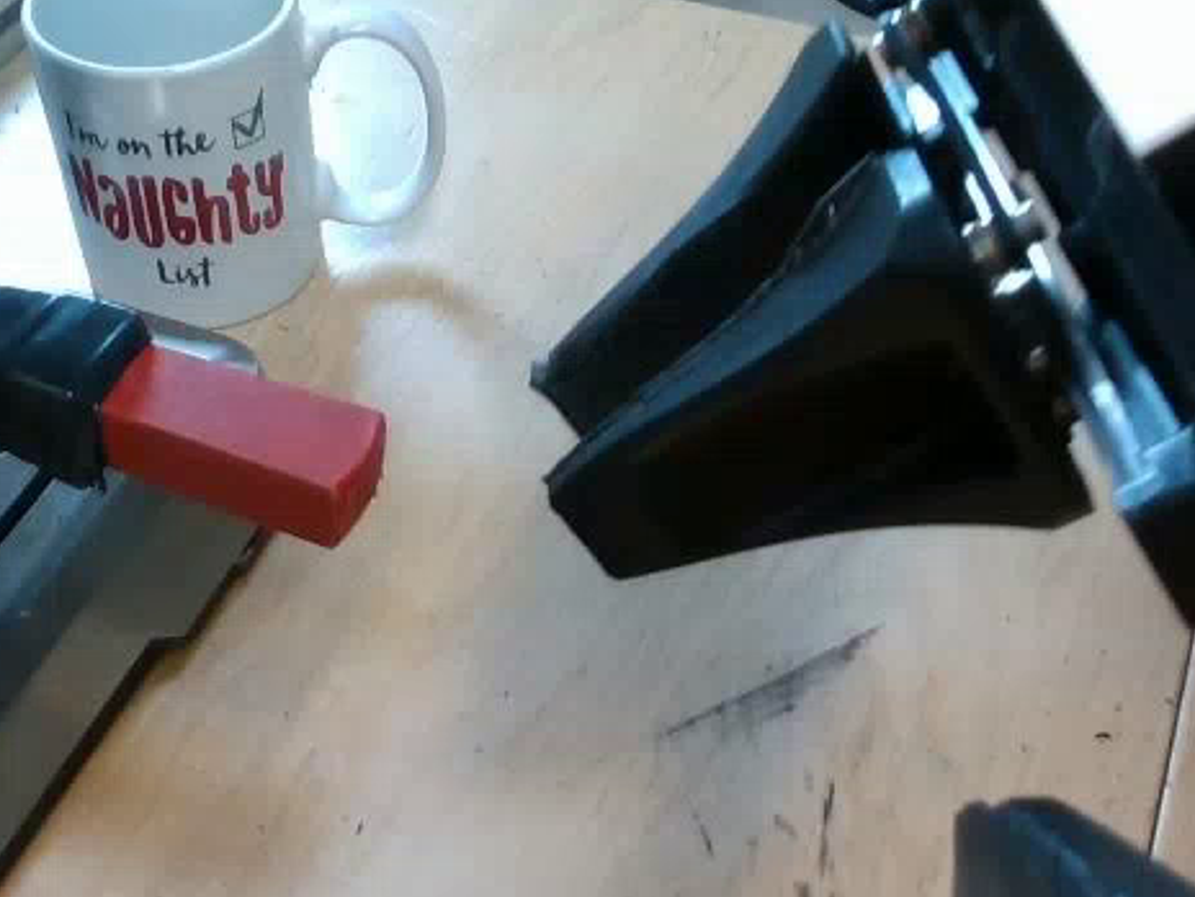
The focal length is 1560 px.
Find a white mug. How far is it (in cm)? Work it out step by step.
Location: (212, 173)
Edge pixels: (60, 161), (430, 59)
Apparent size = sqrt((430 - 60)^2 + (161 - 59)^2) = 384 px
True size ≈ 11.8 cm
Depth = focal length * true size / apparent size = 1560 * 11.8 / 384 = 47.9 cm
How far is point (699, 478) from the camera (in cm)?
23.9
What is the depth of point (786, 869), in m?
0.38
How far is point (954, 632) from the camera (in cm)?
42.1
